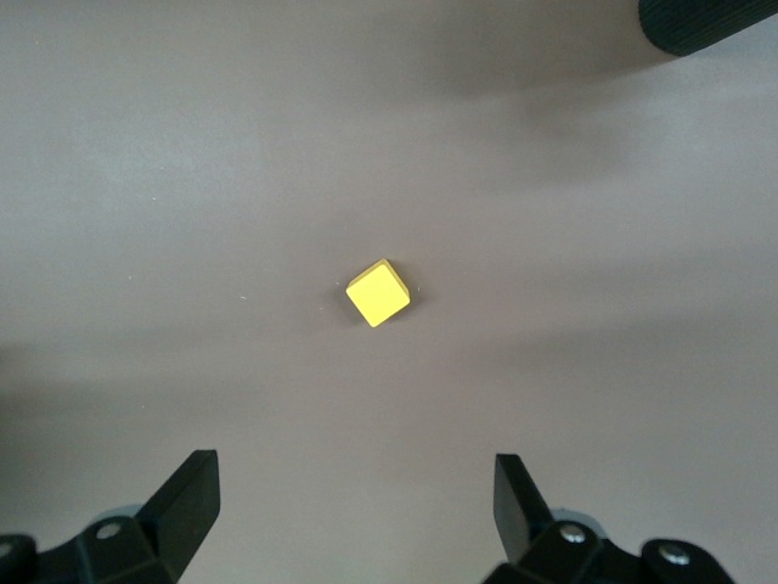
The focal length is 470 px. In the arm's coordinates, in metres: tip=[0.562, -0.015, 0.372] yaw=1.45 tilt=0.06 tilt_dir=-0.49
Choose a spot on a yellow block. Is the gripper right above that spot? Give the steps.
Yellow block: pixel (379, 295)
Where the gripper would land: (385, 297)
Gap right in the image ≈ -0.006 m
Gap up in the image ≈ 0.002 m
Image right, in the arm's axes = (cos(yaw), sin(yaw)) = (cos(1.45), sin(1.45)) = (0.121, 0.993)
Image up, in the arm's axes = (-sin(yaw), cos(yaw)) = (-0.993, 0.121)
Move = gap right * image right + gap up * image up = -0.006 * (0.121, 0.993) + 0.002 * (-0.993, 0.121) = (-0.003, -0.006) m
New position = tip + move = (0.562, -0.015) + (-0.003, -0.006) = (0.559, -0.021) m
Distance to move = sqrt((-0.003)^2 + (-0.006)^2) = 0.007 m
Lined up (within 0.02 m)? 0.007 < 0.02, so yes
